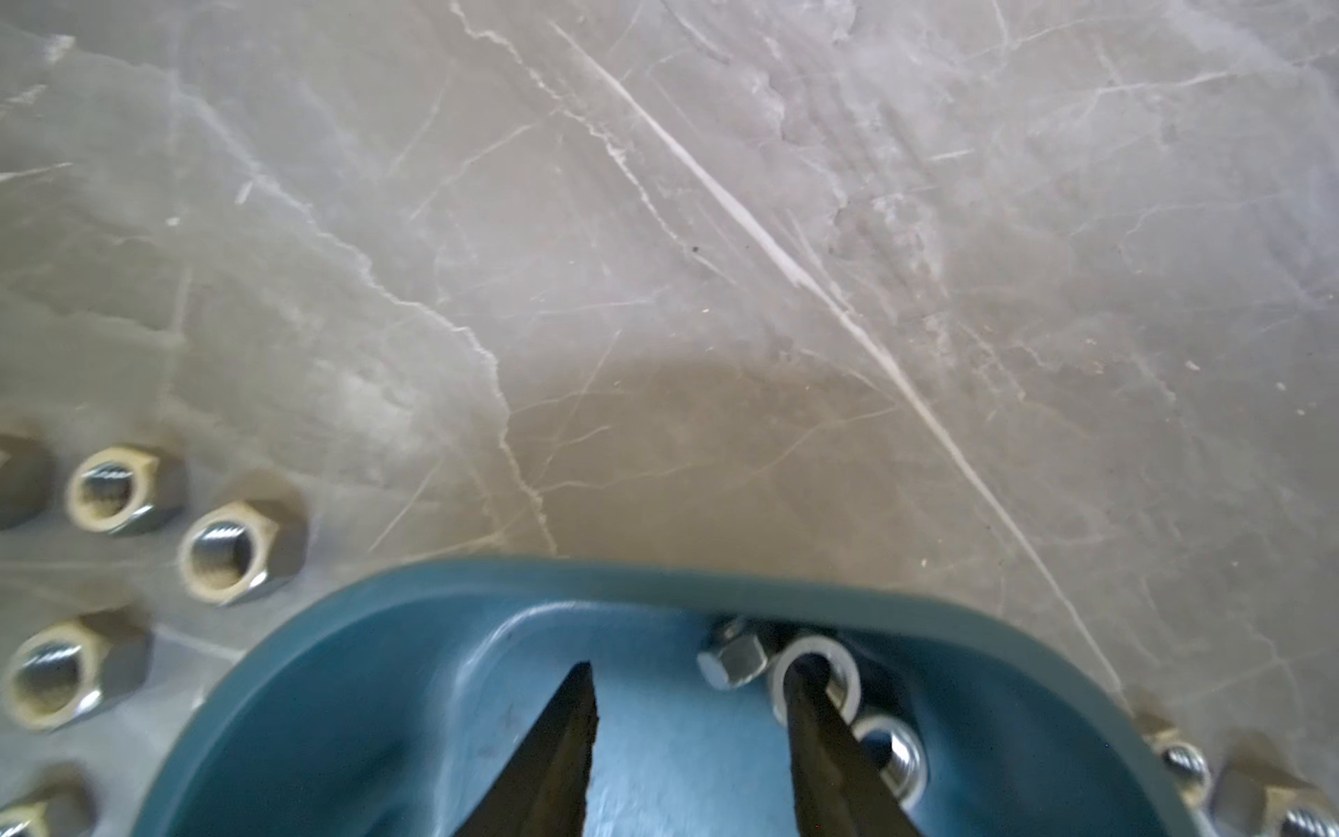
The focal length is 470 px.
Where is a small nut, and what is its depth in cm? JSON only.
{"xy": [127, 486], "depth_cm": 13.4}
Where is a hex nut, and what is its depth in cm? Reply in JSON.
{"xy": [1174, 748], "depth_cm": 12.8}
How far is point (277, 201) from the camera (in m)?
0.152
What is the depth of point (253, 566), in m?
0.129
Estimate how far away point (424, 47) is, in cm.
16.1
